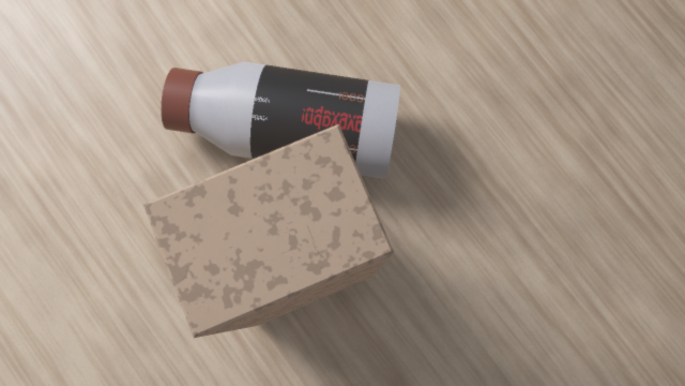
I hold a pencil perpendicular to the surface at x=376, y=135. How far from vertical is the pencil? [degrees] 22
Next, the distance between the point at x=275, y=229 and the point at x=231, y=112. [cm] 12.6
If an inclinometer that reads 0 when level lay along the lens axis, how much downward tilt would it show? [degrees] 80
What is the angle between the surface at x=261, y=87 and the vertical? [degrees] 75
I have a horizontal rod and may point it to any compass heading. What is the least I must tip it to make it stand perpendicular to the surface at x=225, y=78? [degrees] 56
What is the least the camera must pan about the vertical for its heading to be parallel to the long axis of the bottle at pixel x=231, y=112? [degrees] 81
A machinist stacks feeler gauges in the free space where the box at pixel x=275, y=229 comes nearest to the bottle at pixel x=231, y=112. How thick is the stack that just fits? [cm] 1.1
